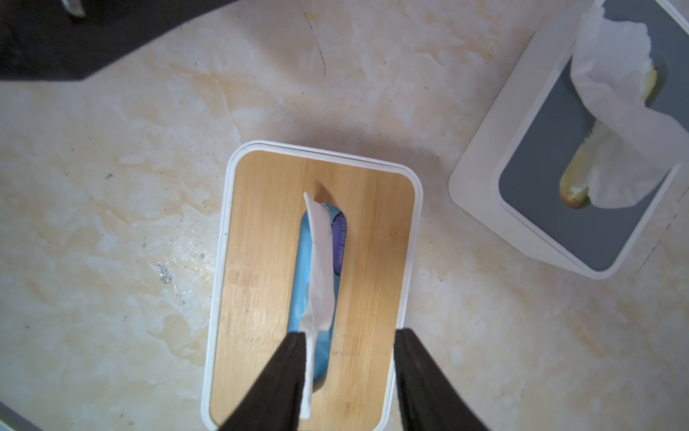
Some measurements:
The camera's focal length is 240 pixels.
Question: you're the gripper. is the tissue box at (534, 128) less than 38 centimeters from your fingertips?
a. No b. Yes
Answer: b.

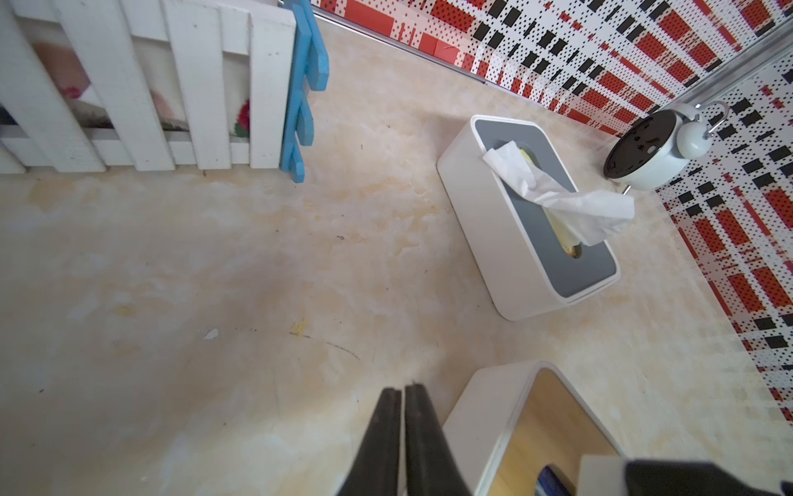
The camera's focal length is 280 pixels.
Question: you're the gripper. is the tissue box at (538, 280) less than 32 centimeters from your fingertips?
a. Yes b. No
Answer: a.

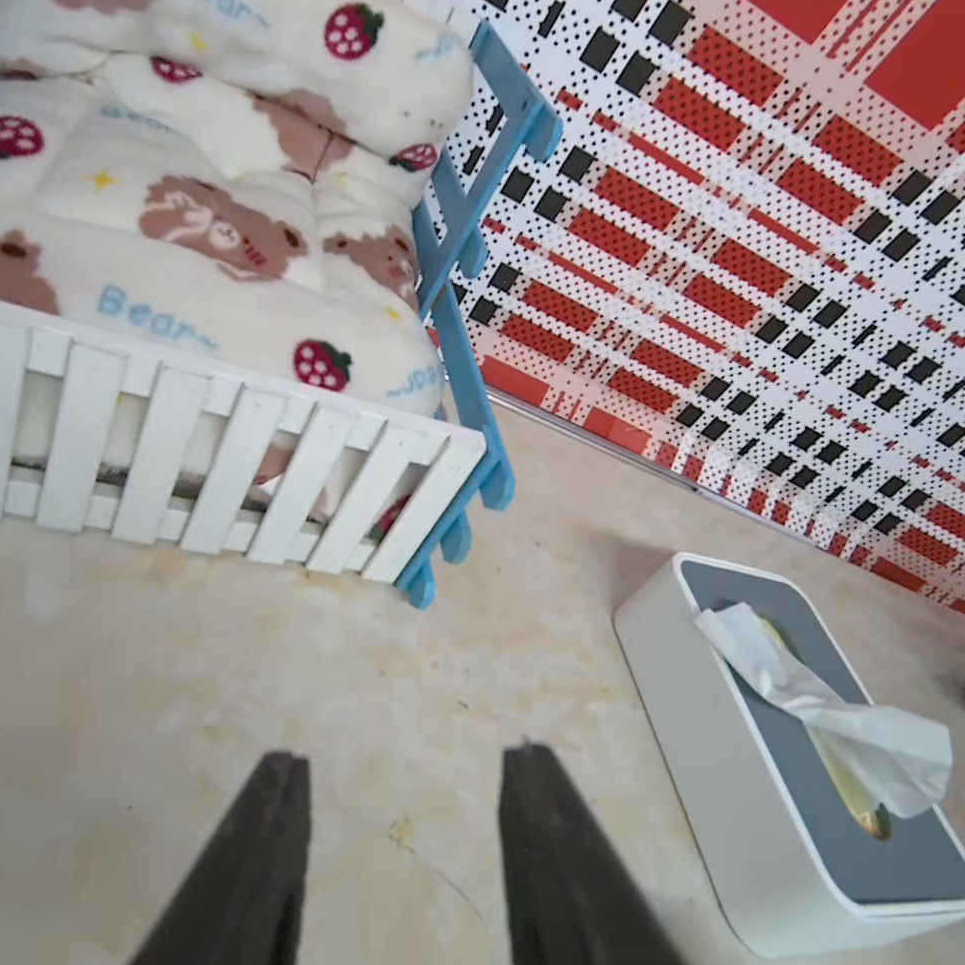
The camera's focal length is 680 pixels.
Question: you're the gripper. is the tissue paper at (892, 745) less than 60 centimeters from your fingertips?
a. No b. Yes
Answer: b.

